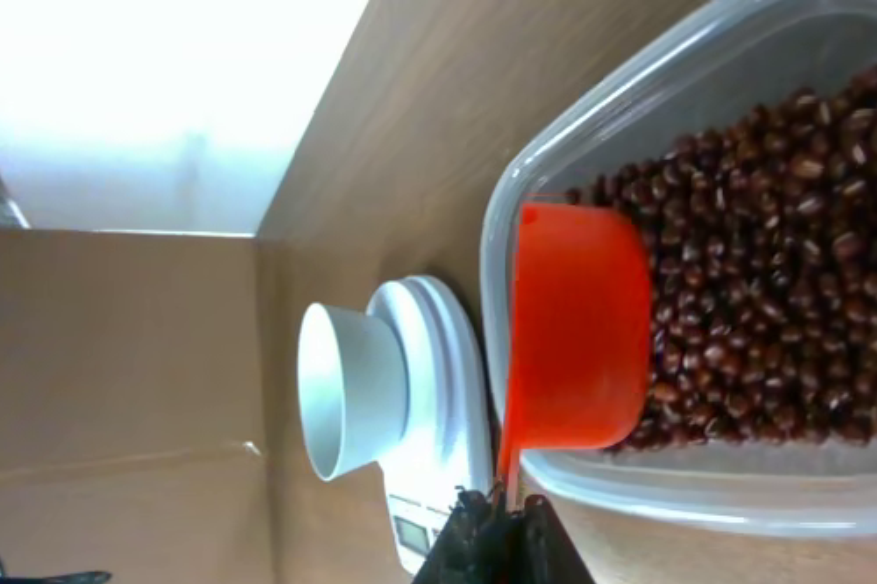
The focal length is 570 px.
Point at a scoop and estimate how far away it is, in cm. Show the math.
Pixel: (583, 286)
Endpoints: (570, 447), (589, 210)
Span in the image = sqrt((589 - 570)**2 + (447 - 210)**2) = 238 px
Real span ~ 5.7 cm
Distance = focal length * real span / span in the image = 570 * 5.7 / 238 = 13.7 cm
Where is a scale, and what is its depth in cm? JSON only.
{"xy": [423, 435], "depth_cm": 36.2}
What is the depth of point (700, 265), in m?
0.169
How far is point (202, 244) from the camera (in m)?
1.094
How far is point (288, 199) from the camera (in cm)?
87.2
